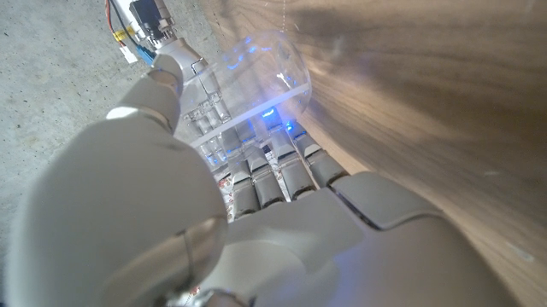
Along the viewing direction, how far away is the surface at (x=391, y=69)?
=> Somewhere near 9.3 cm.
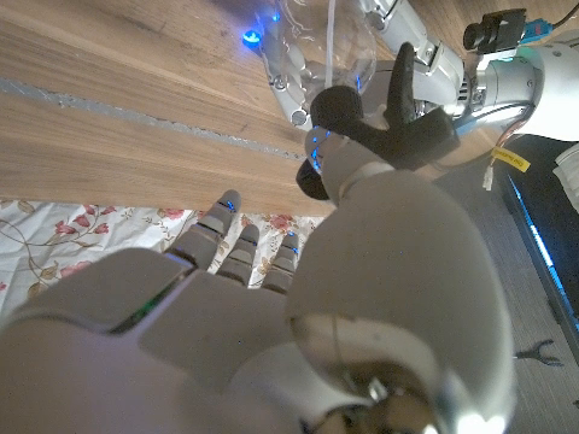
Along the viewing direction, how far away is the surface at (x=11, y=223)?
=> Somewhere near 45.0 cm.
